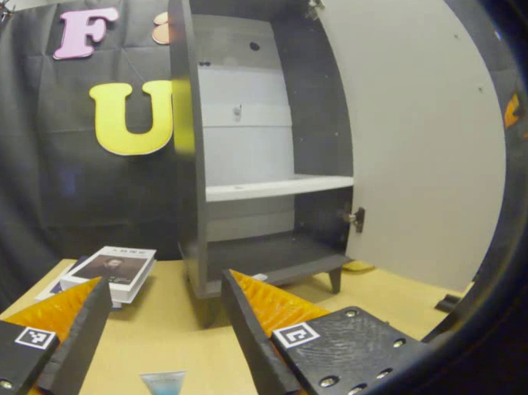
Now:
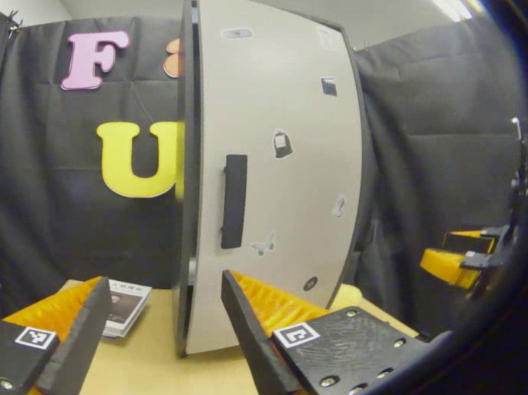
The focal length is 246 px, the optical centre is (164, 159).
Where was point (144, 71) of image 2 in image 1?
[134, 40]
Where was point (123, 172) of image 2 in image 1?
[117, 130]
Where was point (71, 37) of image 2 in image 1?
[63, 15]
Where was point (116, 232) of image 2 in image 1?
[112, 196]
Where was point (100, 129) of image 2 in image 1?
[93, 91]
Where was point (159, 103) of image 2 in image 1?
[150, 66]
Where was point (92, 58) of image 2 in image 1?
[84, 31]
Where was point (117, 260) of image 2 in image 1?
[114, 224]
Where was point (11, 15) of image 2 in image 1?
[4, 2]
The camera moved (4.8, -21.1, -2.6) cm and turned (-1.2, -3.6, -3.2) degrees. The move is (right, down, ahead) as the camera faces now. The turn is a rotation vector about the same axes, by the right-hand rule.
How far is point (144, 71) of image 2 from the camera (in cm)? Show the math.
Match in image 1: (134, 40)
Lens distortion: too large to triangulate
Depth by eye ≈ 103.5 cm
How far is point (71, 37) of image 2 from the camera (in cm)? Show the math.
Match in image 1: (63, 15)
Lens distortion: too large to triangulate
Depth by eye ≈ 103.6 cm
